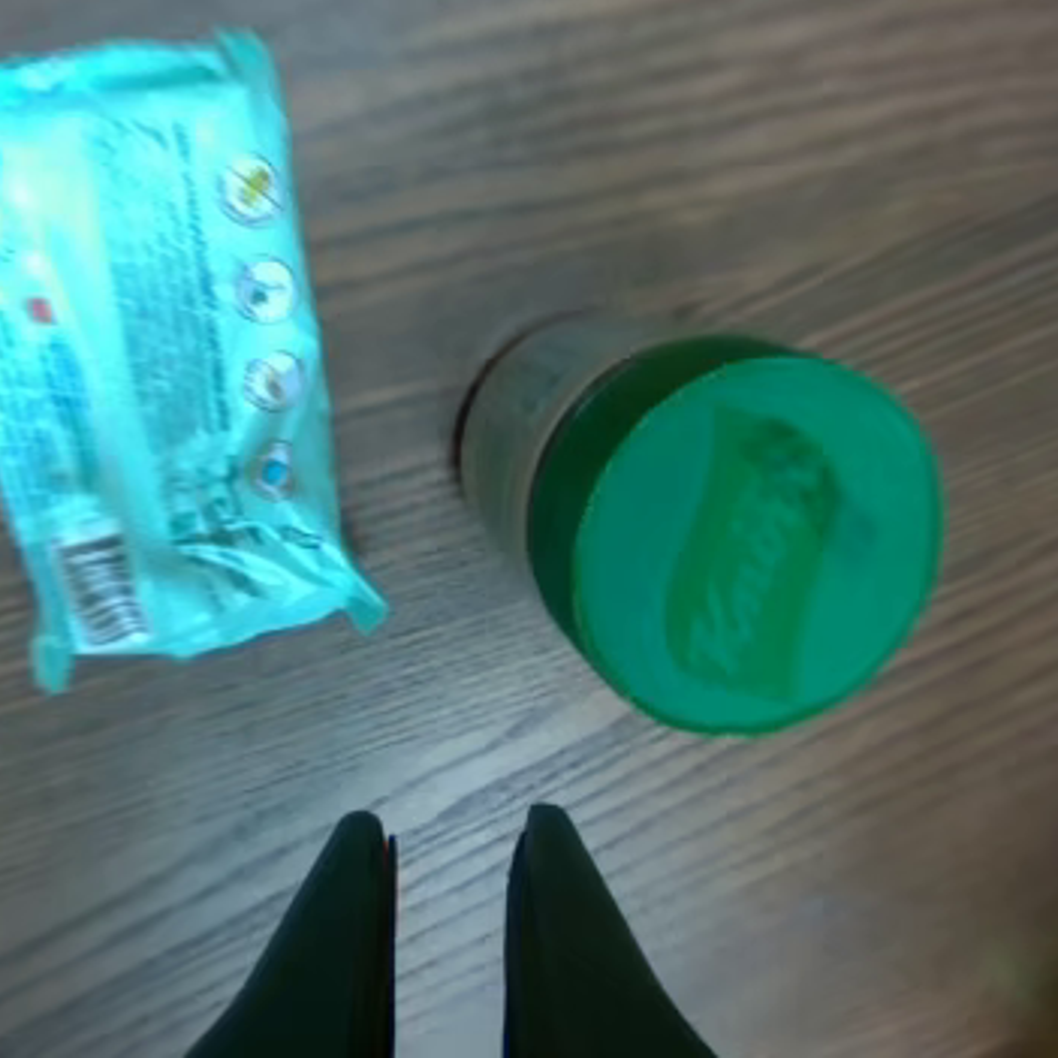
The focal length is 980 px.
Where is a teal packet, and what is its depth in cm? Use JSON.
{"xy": [79, 170], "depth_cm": 17.4}
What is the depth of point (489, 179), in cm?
21.5
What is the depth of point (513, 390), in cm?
20.2
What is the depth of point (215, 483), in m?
0.20
